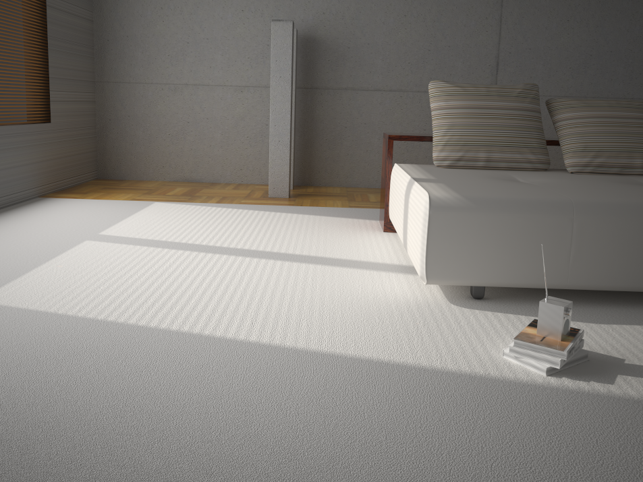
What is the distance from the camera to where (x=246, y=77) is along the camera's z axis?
649 cm

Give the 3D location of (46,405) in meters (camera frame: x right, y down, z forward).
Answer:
(-0.82, 0.49, 1.83)

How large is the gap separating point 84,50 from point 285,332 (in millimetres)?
5047

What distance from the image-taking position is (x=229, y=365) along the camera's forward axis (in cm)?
213

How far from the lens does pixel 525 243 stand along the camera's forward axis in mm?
2774

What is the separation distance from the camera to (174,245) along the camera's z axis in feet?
12.5

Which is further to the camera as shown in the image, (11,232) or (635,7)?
(635,7)

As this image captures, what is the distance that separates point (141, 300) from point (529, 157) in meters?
2.63

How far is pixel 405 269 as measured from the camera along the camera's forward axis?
3416 mm

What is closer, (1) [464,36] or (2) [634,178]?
(2) [634,178]

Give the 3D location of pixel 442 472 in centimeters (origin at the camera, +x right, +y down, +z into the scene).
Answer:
(31, 59, 156)

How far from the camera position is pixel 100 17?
6368 mm

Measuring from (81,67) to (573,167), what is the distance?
494 centimetres

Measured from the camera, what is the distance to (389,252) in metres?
3.81

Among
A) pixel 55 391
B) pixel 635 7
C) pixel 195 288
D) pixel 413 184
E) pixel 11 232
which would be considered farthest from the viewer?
pixel 635 7

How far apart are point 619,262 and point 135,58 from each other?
17.9ft

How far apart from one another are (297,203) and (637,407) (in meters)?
3.93

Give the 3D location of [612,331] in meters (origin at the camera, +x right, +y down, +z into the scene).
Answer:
(1.24, 0.38, 2.57)

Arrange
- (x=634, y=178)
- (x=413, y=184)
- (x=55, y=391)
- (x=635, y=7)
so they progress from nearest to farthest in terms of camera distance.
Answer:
(x=55, y=391), (x=413, y=184), (x=634, y=178), (x=635, y=7)

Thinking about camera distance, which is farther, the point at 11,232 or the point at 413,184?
the point at 11,232

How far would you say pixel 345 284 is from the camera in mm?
3104

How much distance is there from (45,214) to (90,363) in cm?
295

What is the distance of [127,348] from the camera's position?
2.25 meters
